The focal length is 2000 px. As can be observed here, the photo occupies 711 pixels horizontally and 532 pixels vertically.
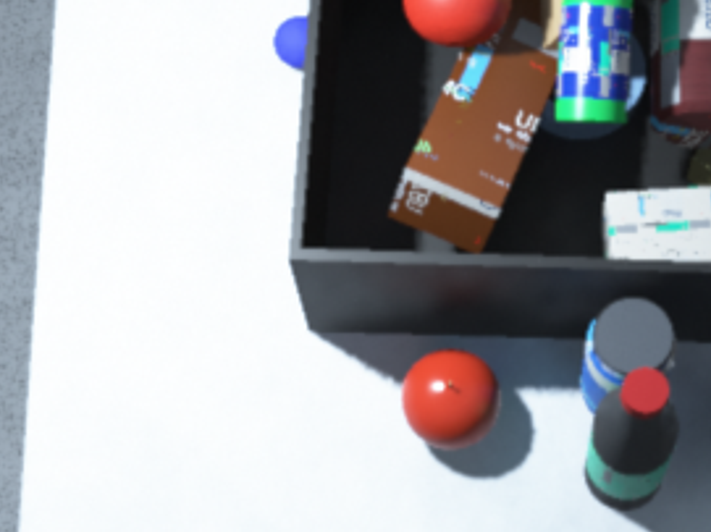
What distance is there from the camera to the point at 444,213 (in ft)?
4.777

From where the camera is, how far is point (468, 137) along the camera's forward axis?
1.452 meters

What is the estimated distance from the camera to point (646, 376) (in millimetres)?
1289

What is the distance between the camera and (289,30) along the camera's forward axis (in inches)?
62.75

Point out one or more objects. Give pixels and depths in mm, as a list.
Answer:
- jar [701, 58]: 1471 mm
- bottle [630, 441]: 1341 mm
- box [693, 224]: 1487 mm

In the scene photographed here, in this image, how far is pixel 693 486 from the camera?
149.7 centimetres

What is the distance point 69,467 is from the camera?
1.535m

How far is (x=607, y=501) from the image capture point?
1.481m
